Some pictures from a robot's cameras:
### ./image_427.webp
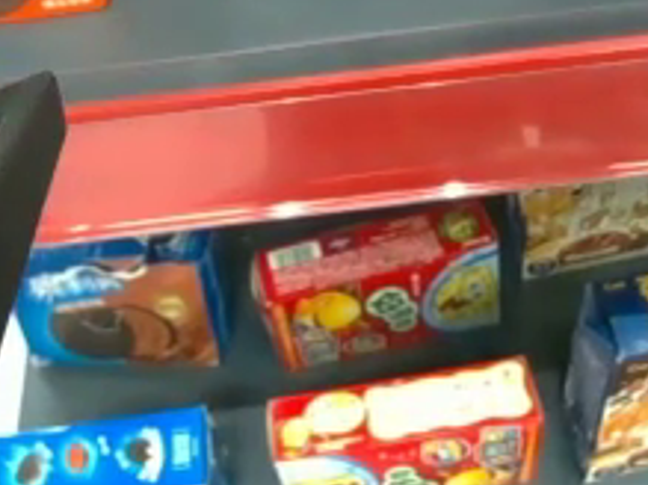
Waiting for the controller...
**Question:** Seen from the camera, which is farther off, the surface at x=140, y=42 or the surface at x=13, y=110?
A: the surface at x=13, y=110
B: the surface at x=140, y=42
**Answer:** B: the surface at x=140, y=42

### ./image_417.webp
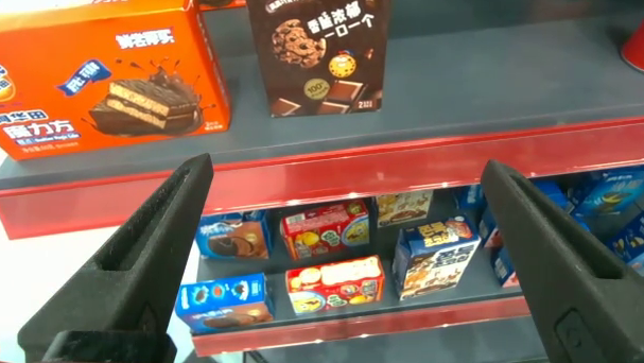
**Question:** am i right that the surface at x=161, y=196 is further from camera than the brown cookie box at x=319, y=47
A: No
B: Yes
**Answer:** A: No

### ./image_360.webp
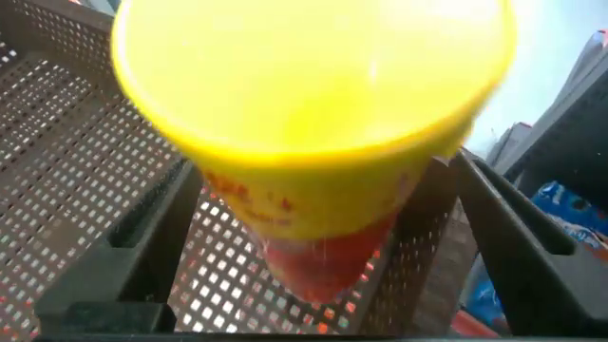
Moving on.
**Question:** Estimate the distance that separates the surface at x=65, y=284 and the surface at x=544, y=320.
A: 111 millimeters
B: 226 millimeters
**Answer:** A: 111 millimeters

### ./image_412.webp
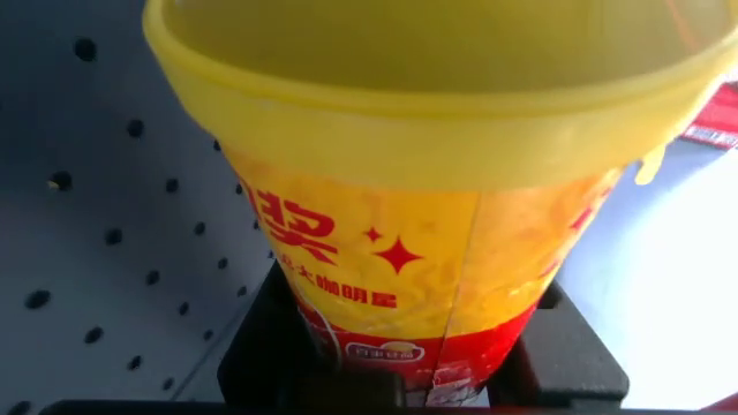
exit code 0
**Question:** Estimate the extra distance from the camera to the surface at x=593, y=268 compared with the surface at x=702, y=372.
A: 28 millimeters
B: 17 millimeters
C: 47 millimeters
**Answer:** C: 47 millimeters

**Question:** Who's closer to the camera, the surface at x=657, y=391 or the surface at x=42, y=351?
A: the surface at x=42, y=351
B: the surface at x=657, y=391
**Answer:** A: the surface at x=42, y=351

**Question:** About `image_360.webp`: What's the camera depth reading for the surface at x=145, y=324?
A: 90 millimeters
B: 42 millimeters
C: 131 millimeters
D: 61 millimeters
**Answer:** D: 61 millimeters

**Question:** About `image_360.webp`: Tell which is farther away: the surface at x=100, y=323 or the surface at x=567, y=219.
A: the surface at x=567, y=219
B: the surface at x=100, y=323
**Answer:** A: the surface at x=567, y=219

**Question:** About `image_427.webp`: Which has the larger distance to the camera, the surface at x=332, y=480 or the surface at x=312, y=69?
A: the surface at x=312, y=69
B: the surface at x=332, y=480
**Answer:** B: the surface at x=332, y=480

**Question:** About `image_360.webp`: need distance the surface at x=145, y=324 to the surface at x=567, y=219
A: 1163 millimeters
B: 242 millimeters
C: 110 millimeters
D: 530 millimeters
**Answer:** D: 530 millimeters

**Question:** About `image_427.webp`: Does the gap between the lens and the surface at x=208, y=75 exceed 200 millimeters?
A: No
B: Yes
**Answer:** B: Yes

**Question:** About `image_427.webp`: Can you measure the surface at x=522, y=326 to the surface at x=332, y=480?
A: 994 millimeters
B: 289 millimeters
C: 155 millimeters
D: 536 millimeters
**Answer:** C: 155 millimeters

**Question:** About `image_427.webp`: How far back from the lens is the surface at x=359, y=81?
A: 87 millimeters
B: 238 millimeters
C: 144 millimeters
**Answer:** B: 238 millimeters

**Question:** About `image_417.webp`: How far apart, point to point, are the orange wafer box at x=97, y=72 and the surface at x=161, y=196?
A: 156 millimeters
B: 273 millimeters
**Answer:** A: 156 millimeters

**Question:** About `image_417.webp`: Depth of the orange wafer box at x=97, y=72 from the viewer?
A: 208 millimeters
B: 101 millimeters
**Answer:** A: 208 millimeters

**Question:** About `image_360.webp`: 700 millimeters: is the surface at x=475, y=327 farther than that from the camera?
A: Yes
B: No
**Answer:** B: No

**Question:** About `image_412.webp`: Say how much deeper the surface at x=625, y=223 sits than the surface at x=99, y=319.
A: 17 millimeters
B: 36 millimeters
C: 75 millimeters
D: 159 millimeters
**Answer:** D: 159 millimeters

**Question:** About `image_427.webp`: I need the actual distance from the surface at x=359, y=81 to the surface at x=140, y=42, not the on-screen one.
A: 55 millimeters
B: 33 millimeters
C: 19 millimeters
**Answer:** A: 55 millimeters

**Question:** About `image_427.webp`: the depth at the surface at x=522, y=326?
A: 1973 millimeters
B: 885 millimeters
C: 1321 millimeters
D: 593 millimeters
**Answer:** D: 593 millimeters

